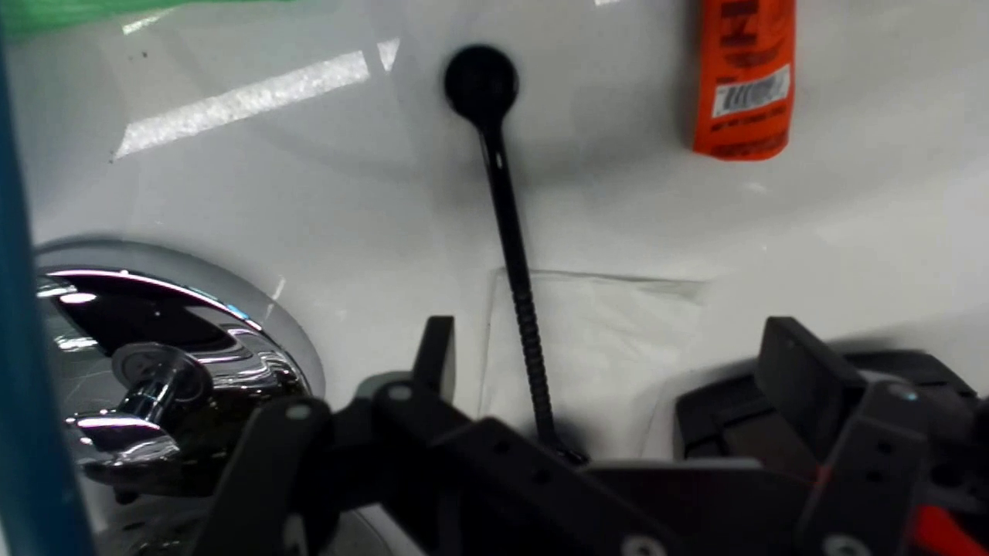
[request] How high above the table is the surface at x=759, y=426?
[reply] ~32 mm
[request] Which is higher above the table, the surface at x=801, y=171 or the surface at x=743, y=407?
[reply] The surface at x=743, y=407
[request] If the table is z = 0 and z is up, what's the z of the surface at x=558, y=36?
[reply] ~0 mm
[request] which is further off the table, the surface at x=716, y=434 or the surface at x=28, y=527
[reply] The surface at x=28, y=527
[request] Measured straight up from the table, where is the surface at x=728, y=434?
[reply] ~31 mm
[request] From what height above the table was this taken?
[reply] ~169 mm
